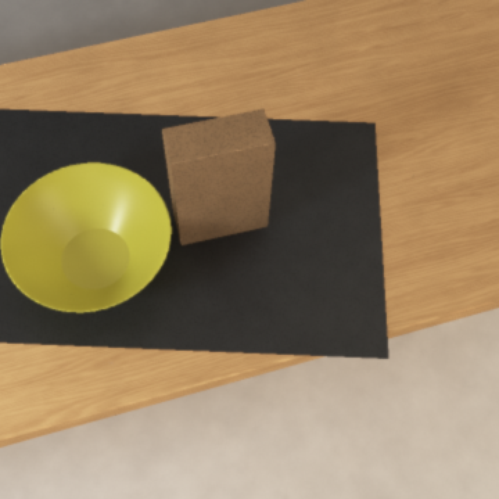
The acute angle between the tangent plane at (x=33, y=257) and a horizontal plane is 47°.
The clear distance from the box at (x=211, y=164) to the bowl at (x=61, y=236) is 1 centimetre.
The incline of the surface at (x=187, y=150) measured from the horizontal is 0°.
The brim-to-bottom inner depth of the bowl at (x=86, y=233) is 6 centimetres.
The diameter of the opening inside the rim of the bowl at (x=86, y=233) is 19 centimetres.
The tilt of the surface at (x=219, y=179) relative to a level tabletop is 90°.
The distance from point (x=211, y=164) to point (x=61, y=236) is 24 centimetres.
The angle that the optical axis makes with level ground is 63°.
